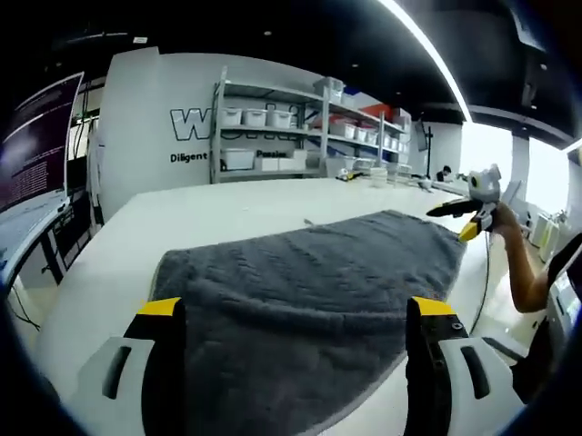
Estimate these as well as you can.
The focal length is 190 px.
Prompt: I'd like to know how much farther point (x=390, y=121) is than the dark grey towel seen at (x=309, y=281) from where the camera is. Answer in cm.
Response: Point (x=390, y=121) is farther from the camera than the dark grey towel seen at (x=309, y=281) by 409 cm.

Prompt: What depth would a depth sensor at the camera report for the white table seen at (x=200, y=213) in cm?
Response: The estimated depth of the white table seen at (x=200, y=213) from the camera is 52 cm.

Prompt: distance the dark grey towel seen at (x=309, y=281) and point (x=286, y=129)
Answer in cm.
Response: The Euclidean distance from the dark grey towel seen at (x=309, y=281) to point (x=286, y=129) measures 241 cm.

